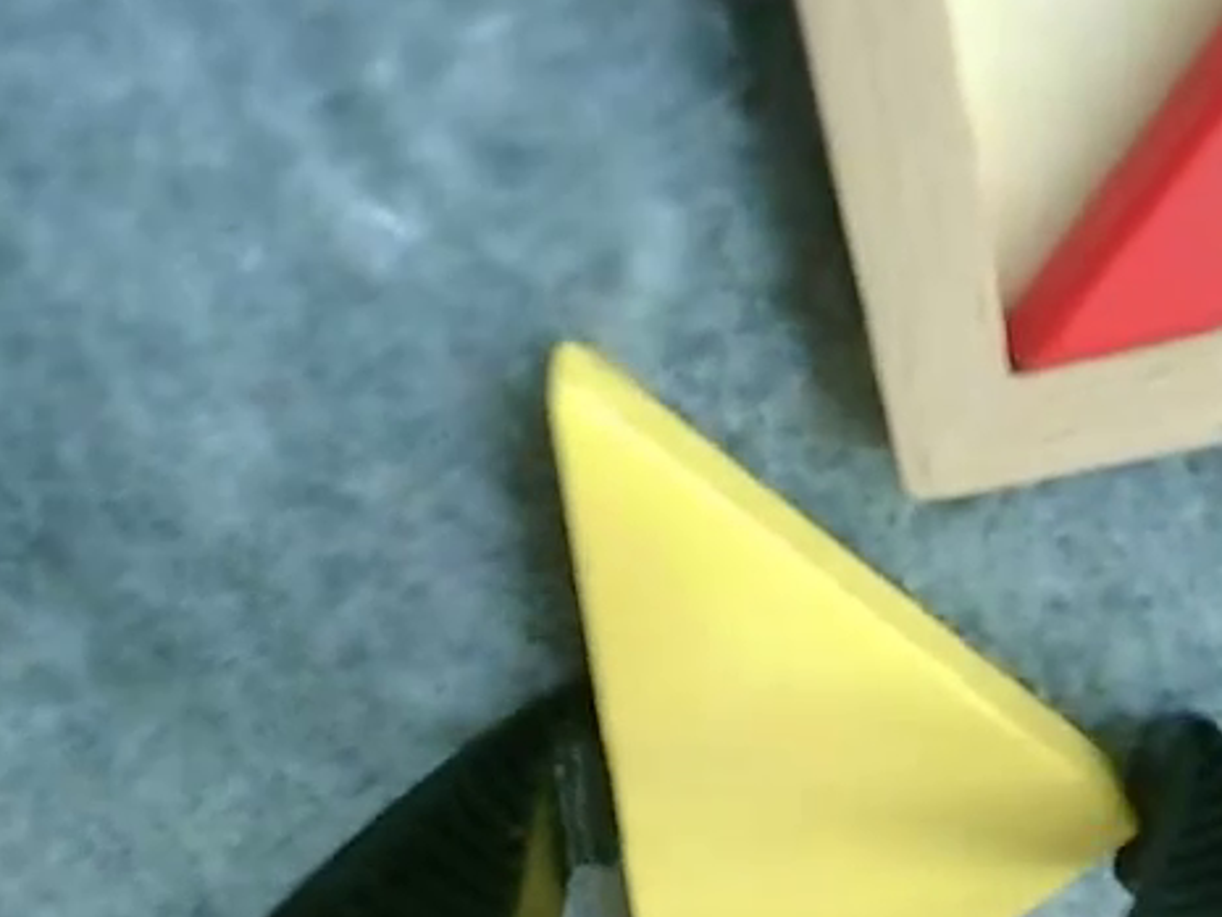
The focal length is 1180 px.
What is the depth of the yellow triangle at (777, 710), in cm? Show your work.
Physical span ≈ 3.9 cm
Opposite edges: (606, 739), (1002, 673)
Span in pixels = √((1002 - 606)² + (739 - 673)²) = 401 px
Depth = focal length · physical span / span in pixels = 1180 · 3.9 / 401 = 11.5 cm
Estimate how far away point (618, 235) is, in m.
0.10
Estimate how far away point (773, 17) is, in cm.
9.1
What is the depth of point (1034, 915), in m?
0.13
